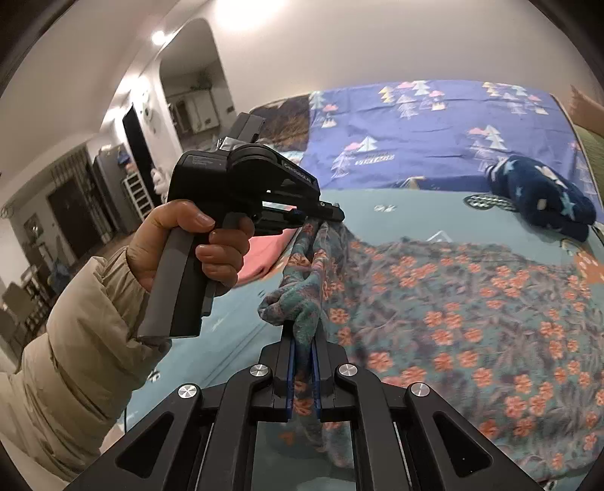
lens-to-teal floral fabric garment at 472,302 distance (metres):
0.204
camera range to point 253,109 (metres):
1.239
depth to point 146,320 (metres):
0.115
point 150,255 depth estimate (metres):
0.149
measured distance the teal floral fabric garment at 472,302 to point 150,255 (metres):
0.309
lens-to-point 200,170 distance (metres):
0.134
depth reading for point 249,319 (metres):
0.322
